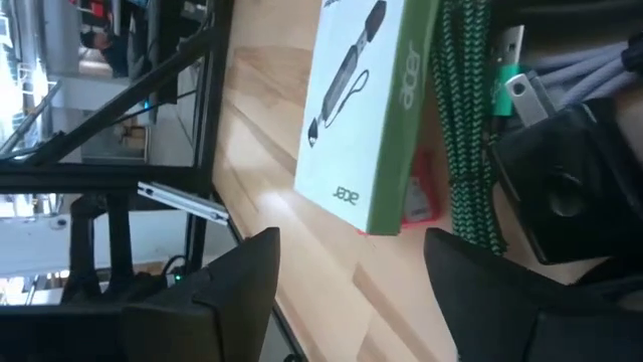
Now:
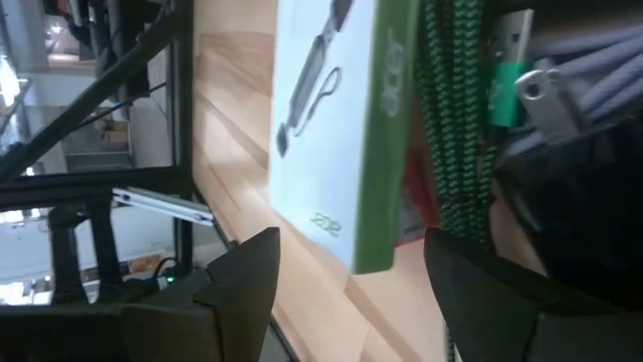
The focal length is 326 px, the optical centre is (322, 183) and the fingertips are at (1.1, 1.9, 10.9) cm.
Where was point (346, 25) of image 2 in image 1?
[375, 37]
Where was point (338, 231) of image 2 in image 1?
[356, 200]
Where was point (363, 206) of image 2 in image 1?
[380, 177]
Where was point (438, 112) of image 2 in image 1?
[451, 104]
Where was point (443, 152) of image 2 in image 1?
[455, 138]
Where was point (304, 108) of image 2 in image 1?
[336, 103]
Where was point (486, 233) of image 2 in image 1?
[490, 209]
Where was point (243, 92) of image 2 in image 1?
[272, 99]
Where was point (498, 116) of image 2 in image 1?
[500, 107]
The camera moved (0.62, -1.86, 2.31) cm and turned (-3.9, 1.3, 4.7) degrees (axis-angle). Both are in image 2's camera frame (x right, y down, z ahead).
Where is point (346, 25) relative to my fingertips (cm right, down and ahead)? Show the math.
In image 1: (375, 37)
Lens distortion: small
With the camera's turn undone = (375, 37) rotated by (3.9, -1.3, -4.7) degrees = (356, 6)
Parallax in y = 6 - 25 = -19 px
Pixels from centre = 6 - 183 = -177 px
Depth = (focal length * move down - pixels from centre * move ahead) / parallax = (326 * (-1.86) - (-177) * 2.31) / (-19) = (-606.36 - (-408.87)) / (-19) = -197.49 / (-19) = 10.4 cm
Right of the camera = (x - centre x) * depth / focal length = (346 - 322) * 10.4 / 326 = 0.8 cm
Down from the camera = (y - centre y) * depth / focal length = (25 - 183) * 10.4 / 326 = -5.0 cm
From the fingertips = (right, down, depth) - fingertips = (0.8, -5.0, 10.4) - (1.1, 1.9, 10.9) = (-0.3, -6.9, -0.5) cm
Is that point where the fingertips would close? no
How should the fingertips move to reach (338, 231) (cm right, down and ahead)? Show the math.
In image 1: (356, 200)
Lens distortion: small
With the camera's turn undone = (356, 200) rotated by (3.9, -1.3, -4.7) degrees = (349, 175)
Parallax in y = 175 - 231 = -56 px
Pixels from centre = 175 - 183 = -8 px
Depth = (focal length * move down - pixels from centre * move ahead) / parallax = (326 * (-1.86) - (-8) * 2.31) / (-56) = (-606.36 - (-18.48)) / (-56) = -587.88 / (-56) = 10.5 cm
Right of the camera = (x - centre x) * depth / focal length = (338 - 322) * 10.5 / 326 = 0.5 cm
Down from the camera = (y - centre y) * depth / focal length = (231 - 183) * 10.5 / 326 = 1.5 cm
From the fingertips = (right, down, depth) - fingertips = (0.5, 1.5, 10.5) - (1.1, 1.9, 10.9) = (-0.6, -0.4, -0.4) cm
Is that point where the fingertips would close? yes
